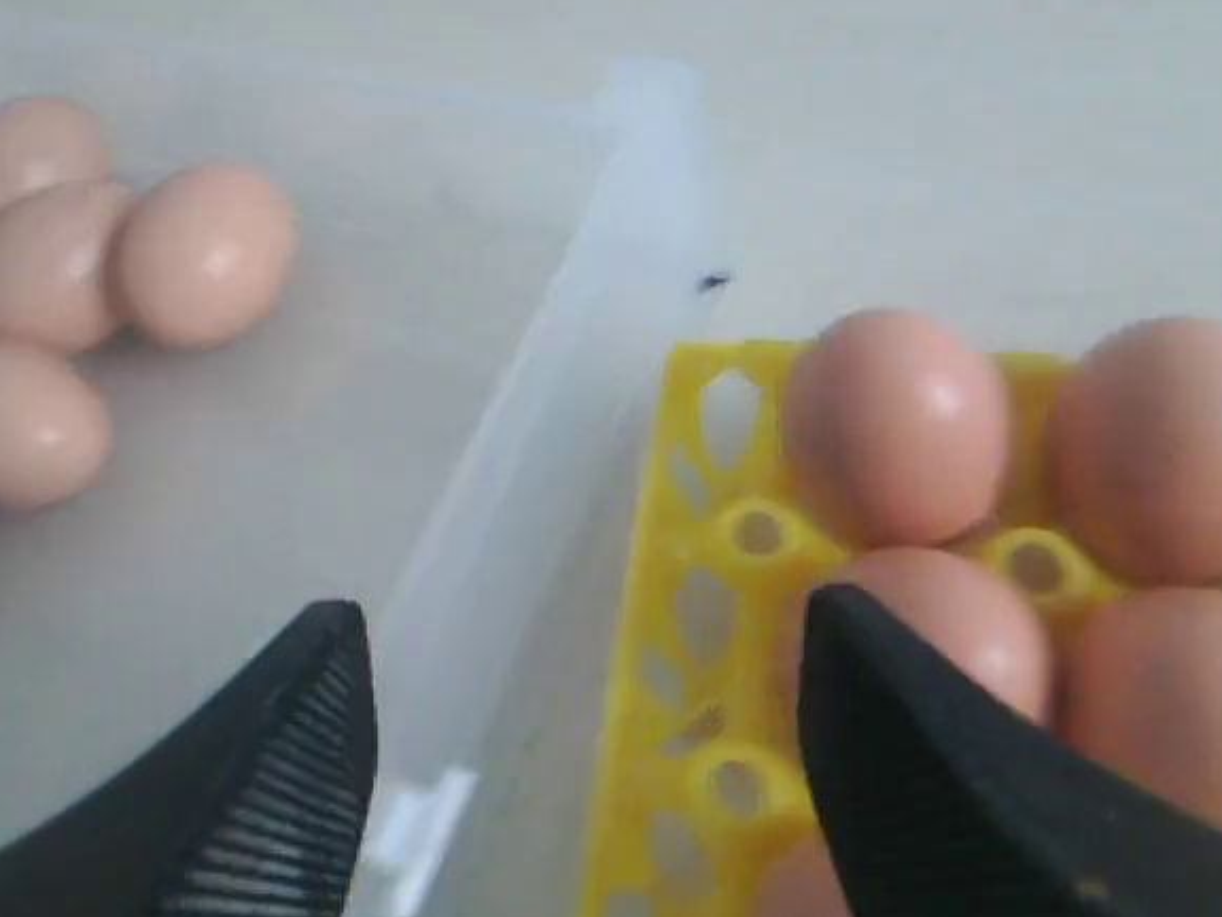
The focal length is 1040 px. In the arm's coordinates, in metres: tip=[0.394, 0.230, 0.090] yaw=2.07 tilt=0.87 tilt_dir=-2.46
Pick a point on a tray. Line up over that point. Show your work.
Tray: pixel (671, 610)
Spot straight below the gripper: (659, 772)
Offset right in the picture ≈ 0.002 m
Offset up in the picture ≈ 0.029 m
Picture right, in the arm's axes = (cos(yaw), sin(yaw)) = (cos(2.07), sin(2.07)) = (-0.479, 0.878)
Picture up, in the arm's axes = (-sin(yaw), cos(yaw)) = (-0.878, -0.479)
Move = offset right × picture right + offset up × picture up = 0.002 × (-0.479, 0.878) + 0.029 × (-0.878, -0.479) = (-0.026, -0.012) m
Goal = tip + move = (0.394, 0.230) + (-0.026, -0.012) = (0.368, 0.218) m
Distance to move = √((-0.026)² + (-0.012)²) = 0.029 m
Lined up before moving (within 0.02 m)? 0.029 ≥ 0.02, so no
